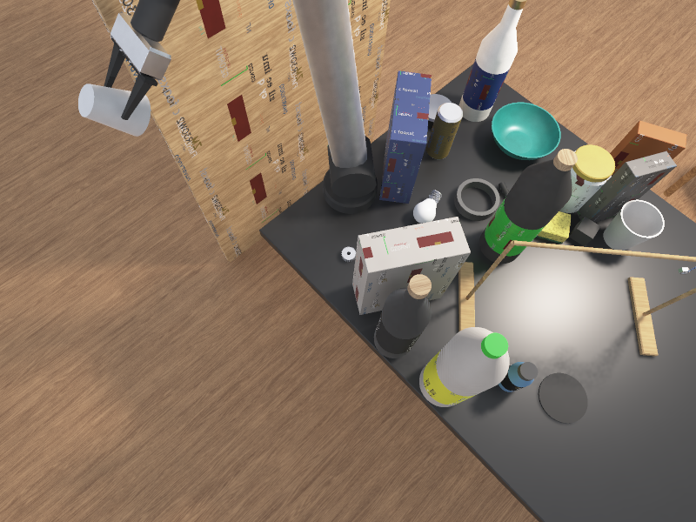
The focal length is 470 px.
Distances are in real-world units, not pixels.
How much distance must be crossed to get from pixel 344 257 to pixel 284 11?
0.575 metres

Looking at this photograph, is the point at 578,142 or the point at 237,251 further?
the point at 237,251

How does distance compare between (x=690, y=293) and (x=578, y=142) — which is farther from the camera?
(x=578, y=142)

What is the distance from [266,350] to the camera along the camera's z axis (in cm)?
159.7

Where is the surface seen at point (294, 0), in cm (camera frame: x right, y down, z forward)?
(-6.7, -32.4, 57.9)

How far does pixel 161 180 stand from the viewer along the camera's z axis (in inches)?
72.86

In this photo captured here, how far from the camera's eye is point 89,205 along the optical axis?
1.796 metres

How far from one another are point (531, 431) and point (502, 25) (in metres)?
0.770

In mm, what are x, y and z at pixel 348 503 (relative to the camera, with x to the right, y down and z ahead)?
(1, 739, 1420)

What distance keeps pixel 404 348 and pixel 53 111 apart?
1936mm

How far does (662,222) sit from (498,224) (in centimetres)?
34.2

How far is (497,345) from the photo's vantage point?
586 millimetres

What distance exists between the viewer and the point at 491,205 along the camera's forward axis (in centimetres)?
102.8

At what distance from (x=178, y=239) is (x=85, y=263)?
338 millimetres

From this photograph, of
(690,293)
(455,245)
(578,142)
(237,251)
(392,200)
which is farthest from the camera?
(237,251)

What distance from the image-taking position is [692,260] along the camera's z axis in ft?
2.260

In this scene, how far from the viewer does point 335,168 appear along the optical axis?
90.7 cm

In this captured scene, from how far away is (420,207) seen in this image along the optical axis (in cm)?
97.0

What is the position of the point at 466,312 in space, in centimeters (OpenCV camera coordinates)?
(23.4, 10.2, 91.6)

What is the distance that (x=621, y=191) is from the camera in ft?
2.915

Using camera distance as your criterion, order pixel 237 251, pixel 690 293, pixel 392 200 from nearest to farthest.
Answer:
pixel 690 293, pixel 392 200, pixel 237 251

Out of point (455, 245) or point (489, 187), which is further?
point (489, 187)

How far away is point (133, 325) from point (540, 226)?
1373 millimetres
